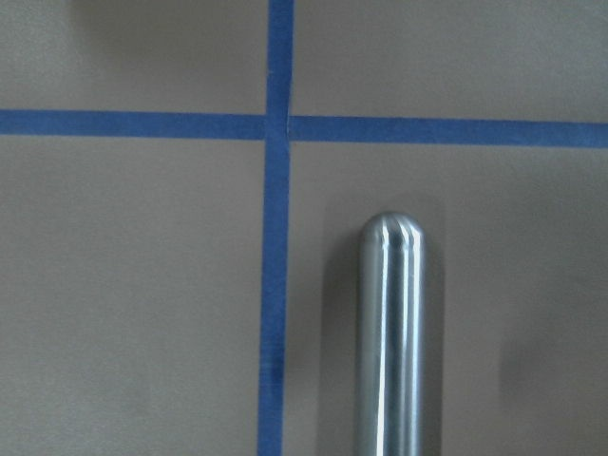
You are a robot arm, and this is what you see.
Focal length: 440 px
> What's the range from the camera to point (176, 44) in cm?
Roughly 17.1 cm.
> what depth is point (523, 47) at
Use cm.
Point (523, 47) sits about 17.1 cm away.
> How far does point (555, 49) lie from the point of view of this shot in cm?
That's 17.2 cm.
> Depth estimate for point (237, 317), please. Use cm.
Looks like 17.4 cm.
